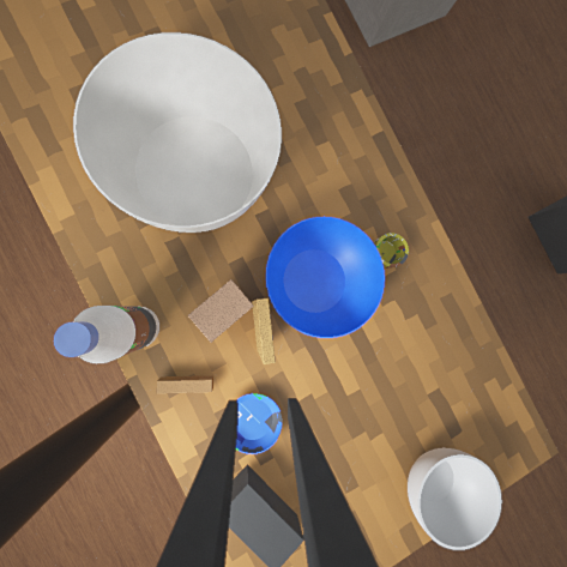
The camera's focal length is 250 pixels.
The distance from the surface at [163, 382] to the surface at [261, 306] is 17.9 centimeters.
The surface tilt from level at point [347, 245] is 53°.
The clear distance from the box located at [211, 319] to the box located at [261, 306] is 0.5 centimeters.
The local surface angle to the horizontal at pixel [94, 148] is 78°.
